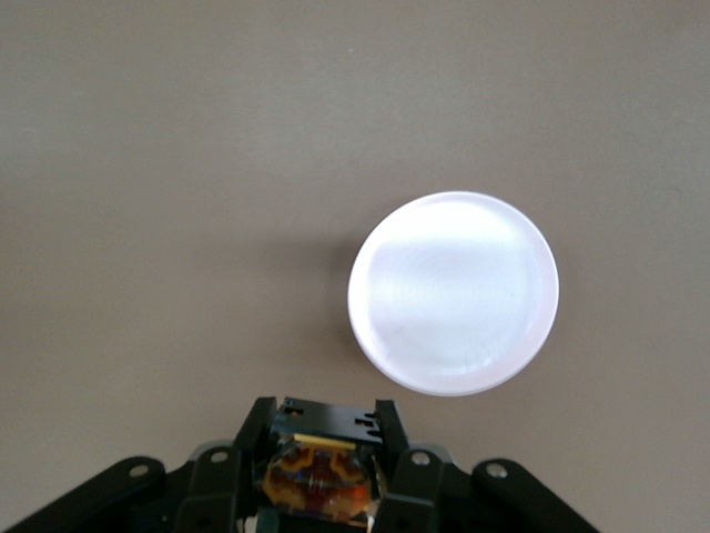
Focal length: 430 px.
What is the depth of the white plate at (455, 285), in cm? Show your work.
Real span ≈ 18.3 cm
Edges: (348, 293), (557, 293)
Span in the image = 557 − 348 = 209 px
Depth = focal length × real span / span in the image = 430 × 18.3 / 209 = 37.7 cm
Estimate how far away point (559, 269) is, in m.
0.391
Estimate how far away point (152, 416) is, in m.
0.431
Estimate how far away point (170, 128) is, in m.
0.376
